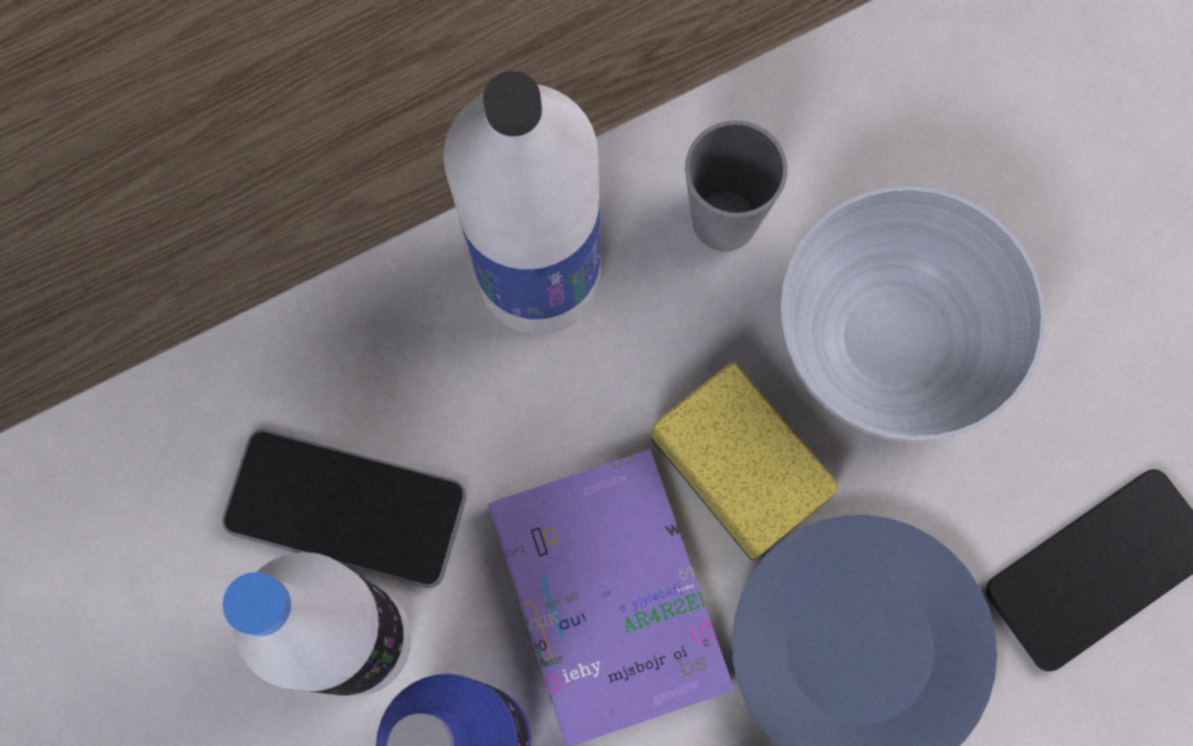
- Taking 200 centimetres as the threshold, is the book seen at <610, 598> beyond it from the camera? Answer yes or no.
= No.
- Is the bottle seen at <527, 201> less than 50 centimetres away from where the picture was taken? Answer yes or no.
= No.
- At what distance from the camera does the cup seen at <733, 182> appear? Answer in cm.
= 107.5
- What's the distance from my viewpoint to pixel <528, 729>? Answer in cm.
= 99.0
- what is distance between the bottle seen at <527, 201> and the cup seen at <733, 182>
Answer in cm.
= 28.3
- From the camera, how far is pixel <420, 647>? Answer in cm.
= 102.0
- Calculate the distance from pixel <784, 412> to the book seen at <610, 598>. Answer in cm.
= 18.0
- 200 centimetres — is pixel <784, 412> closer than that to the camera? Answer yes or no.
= Yes.
